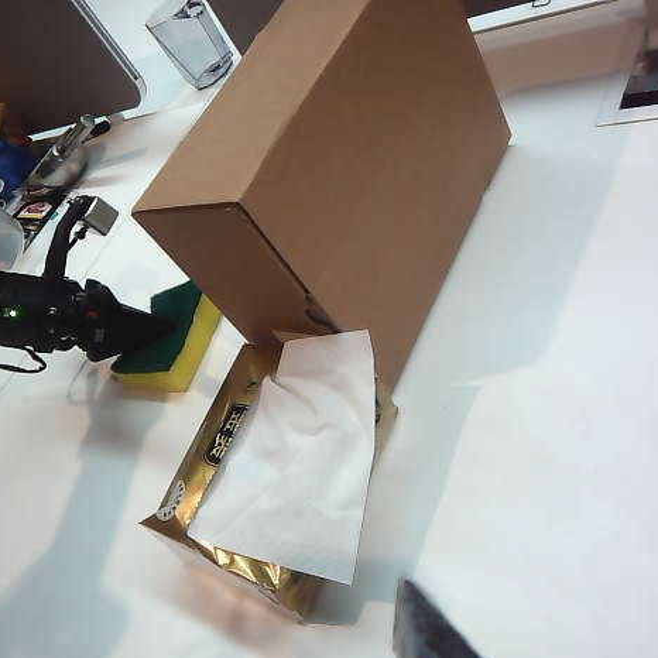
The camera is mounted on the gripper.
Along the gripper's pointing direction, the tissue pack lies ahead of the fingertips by 186 millimeters.
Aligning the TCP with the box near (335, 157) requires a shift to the right.
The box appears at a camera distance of 341 millimeters.
